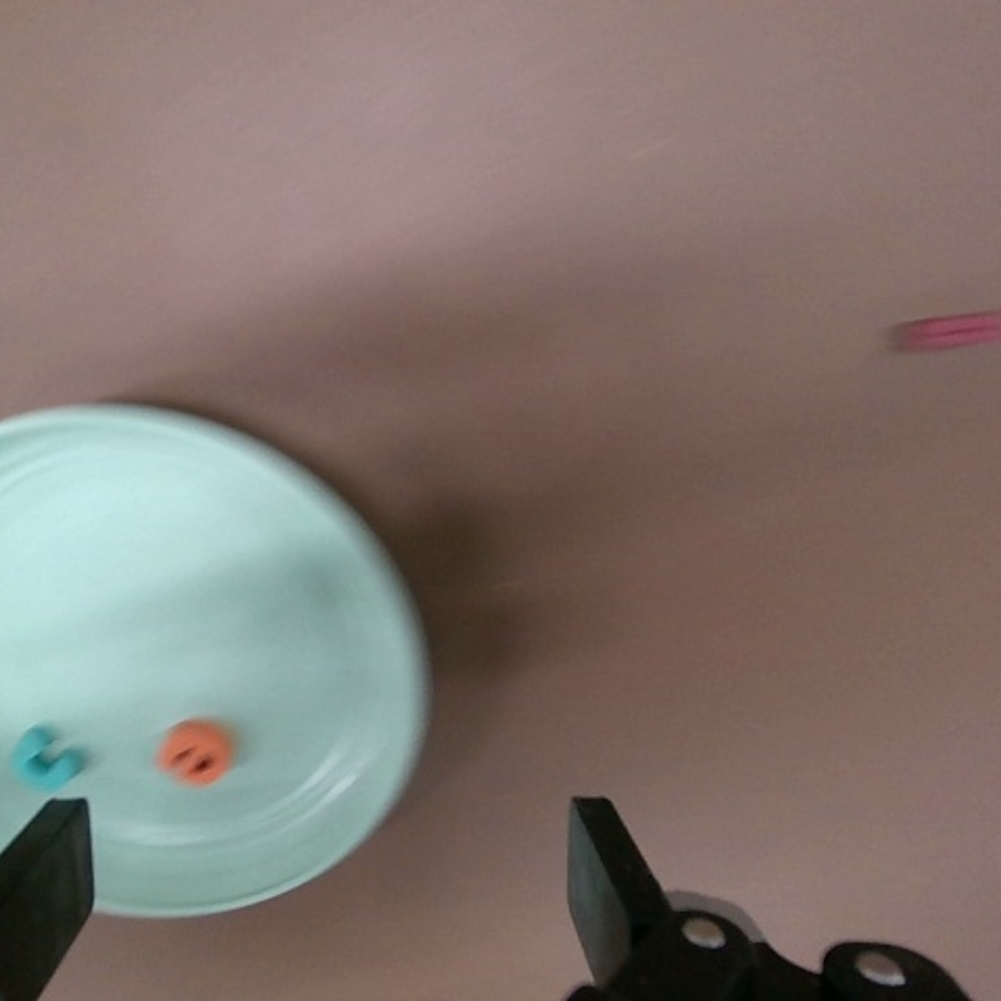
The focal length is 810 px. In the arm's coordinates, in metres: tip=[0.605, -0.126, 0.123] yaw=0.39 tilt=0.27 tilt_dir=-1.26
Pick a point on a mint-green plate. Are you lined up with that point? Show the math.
Mint-green plate: pixel (101, 574)
Spot straight below the gripper: (358, 583)
Offset right in the image: about -0.091 m
Offset up in the image: about -0.003 m
Image right, in the arm's axes = (cos(yaw), sin(yaw)) = (cos(0.39), sin(0.39)) = (0.925, 0.380)
Image up, in the arm's axes = (-sin(yaw), cos(yaw)) = (-0.380, 0.925)
Move = offset right * image right + offset up * image up = -0.091 * (0.925, 0.380) + (-0.003) * (-0.380, 0.925) = (-0.083, -0.037) m
Target = tip + move = (0.605, -0.126) + (-0.083, -0.037) = (0.522, -0.163) m
Length of the move = sqrt((-0.083)^2 + (-0.037)^2) = 0.091 m
Lined up (within 0.02 m)? 0.091 >= 0.02, so no
